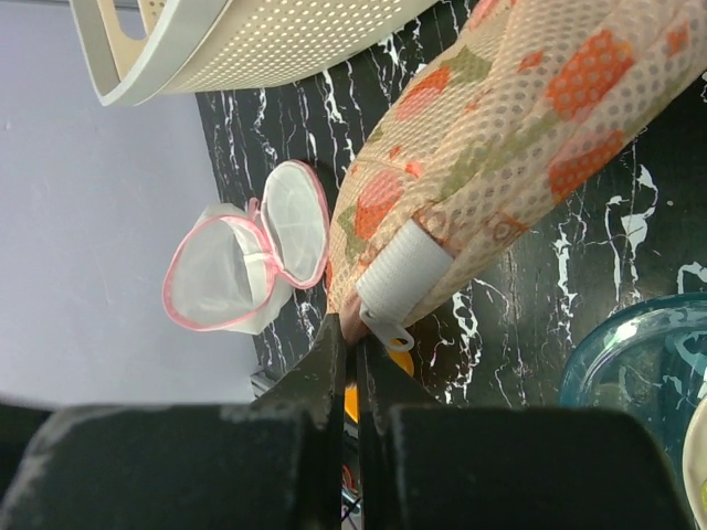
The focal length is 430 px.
does the surface at (423, 377) exceed 1.7 inches in distance from the camera
(Y/N)
Y
So is the surface at (102, 260) further from the camera than 20 inches, would you say? (Y/N)
Y
Check: the surface at (683, 421) nearer than 20 inches to camera? (Y/N)
Y
Estimate how far from the lens the surface at (210, 276) is. Answer in inches. Answer in a sentence.
The distance from the camera to the surface at (210, 276) is 26.8 inches.
